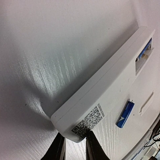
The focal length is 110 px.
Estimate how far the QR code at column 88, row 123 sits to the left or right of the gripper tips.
Right by 1.1 cm
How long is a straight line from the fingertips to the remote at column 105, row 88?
Around 5.2 cm
